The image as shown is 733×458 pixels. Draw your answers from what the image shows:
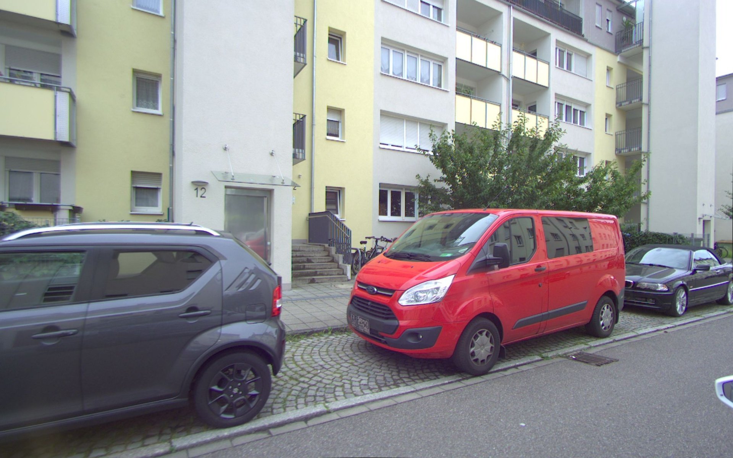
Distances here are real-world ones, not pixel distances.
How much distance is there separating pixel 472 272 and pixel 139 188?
1041 cm

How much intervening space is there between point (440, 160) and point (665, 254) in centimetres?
699

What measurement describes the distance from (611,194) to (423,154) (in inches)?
320

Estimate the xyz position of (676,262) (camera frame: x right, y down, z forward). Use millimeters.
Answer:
(6505, 629, 7952)

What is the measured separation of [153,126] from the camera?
1073cm

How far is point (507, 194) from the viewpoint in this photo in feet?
40.0

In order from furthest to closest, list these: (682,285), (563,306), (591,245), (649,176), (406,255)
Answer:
(649,176), (682,285), (591,245), (563,306), (406,255)

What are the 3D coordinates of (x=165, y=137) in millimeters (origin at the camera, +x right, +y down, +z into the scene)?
(-5913, -2630, 10892)

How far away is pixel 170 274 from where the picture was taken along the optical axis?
9.33 feet

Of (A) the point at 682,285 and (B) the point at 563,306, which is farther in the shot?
(A) the point at 682,285

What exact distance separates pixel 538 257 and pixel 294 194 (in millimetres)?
9368

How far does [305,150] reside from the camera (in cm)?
1306

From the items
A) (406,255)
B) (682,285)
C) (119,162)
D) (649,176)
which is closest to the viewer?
(406,255)

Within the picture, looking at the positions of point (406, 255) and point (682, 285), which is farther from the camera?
point (682, 285)

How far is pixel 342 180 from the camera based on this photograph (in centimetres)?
1386

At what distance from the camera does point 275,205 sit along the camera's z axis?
27.9 ft

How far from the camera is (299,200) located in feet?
42.6

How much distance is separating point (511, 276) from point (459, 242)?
754 millimetres

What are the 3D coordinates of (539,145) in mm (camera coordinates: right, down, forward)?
(5238, -2558, 11569)

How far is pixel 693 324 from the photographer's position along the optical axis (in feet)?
21.7

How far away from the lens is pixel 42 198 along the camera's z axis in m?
8.89

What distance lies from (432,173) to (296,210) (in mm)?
6259

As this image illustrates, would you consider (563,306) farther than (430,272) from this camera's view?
Yes
